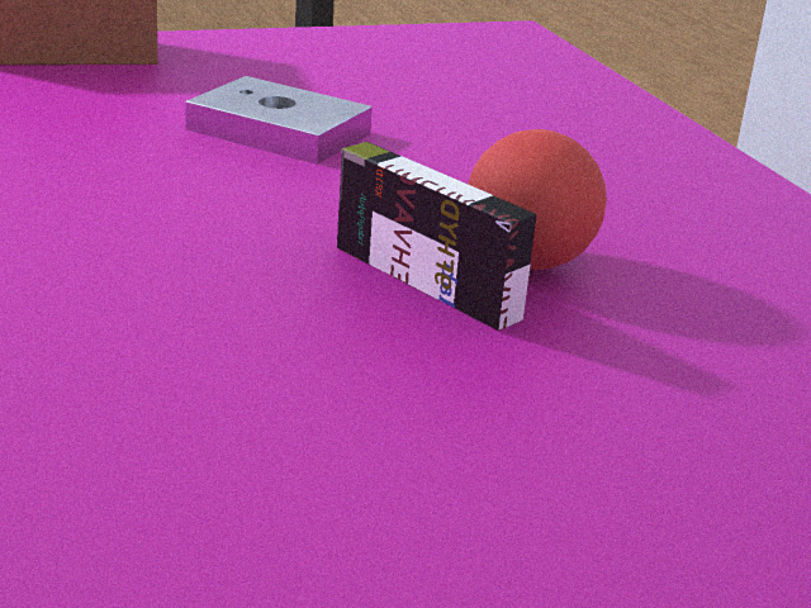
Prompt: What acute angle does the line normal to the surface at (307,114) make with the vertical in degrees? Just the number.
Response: 0

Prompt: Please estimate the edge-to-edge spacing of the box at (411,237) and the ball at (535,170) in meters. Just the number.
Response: 0.015

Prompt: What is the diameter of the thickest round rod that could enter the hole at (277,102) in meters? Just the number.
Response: 0.022

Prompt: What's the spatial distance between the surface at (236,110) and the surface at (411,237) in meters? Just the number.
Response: 0.201

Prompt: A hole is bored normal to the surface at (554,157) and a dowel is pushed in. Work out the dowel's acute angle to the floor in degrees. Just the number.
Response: 58

